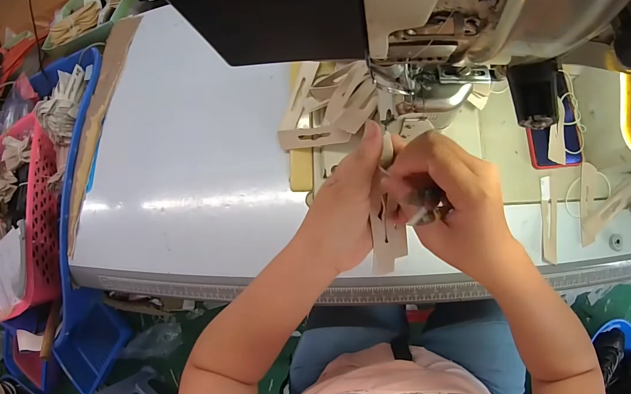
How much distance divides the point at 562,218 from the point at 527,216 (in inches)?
1.96

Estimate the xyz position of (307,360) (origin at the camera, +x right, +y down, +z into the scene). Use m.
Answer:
(-0.016, 0.265, 0.541)

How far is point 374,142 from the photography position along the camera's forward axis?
0.807 feet

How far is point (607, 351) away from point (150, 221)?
1238mm

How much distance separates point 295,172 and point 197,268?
0.18 m

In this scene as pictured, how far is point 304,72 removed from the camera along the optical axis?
46.0 cm

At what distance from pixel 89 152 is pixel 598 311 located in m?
1.49

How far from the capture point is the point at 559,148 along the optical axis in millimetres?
375

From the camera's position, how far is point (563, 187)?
380mm

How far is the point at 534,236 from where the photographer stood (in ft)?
1.27

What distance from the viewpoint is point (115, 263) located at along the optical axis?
19.22 inches

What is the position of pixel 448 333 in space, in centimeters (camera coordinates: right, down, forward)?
(21.4, 22.5, 52.8)

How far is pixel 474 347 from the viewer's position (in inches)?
19.31

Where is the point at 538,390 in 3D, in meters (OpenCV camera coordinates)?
(0.237, 0.212, 0.292)

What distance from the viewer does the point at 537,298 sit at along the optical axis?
0.25 m

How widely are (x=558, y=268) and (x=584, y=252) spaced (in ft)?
0.15

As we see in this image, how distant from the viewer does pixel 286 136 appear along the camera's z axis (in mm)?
462

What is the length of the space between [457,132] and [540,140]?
111 mm
